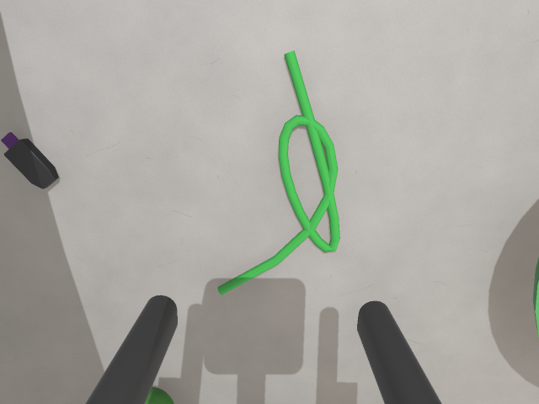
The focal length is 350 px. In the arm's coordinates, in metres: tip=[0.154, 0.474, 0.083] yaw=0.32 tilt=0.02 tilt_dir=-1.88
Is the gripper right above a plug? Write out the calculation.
Plug: pixel (29, 161)
Spot straight below the gripper: (270, 227)
Error right in the image ~ -0.139 m
Error up in the image ~ 0.038 m
Image right, in the arm's axes = (cos(yaw), sin(yaw)) = (cos(0.32), sin(0.32)) = (0.949, 0.315)
Image up, in the arm's axes = (-sin(yaw), cos(yaw)) = (-0.315, 0.949)
Move = error right * image right + error up * image up = -0.139 * (0.949, 0.315) + 0.038 * (-0.315, 0.949) = (-0.144, -0.008) m
Target = tip + move = (0.154, 0.474) + (-0.144, -0.008) = (0.010, 0.466) m
Length of the move = sqrt((-0.144)**2 + (-0.008)**2) = 0.144 m
Lined up (within 0.02 m)? 0.144 >= 0.02, so no
